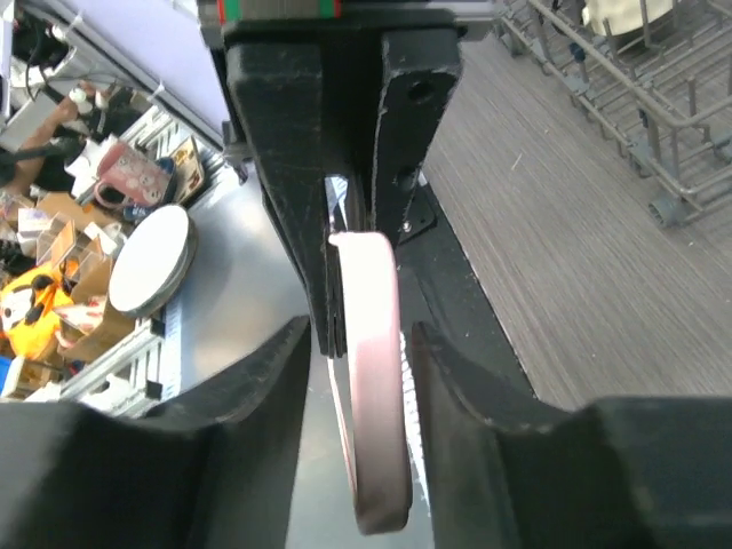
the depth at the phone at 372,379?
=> The camera is 10.1 centimetres from the phone at 372,379.
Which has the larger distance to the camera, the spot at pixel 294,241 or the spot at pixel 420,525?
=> It's the spot at pixel 420,525.
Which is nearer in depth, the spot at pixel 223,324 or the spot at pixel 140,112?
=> The spot at pixel 223,324 is nearer.
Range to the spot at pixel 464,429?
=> About 6.5 centimetres from the camera.
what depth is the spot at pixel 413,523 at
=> Roughly 40.1 centimetres.
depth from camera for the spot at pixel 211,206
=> Around 86.1 centimetres.
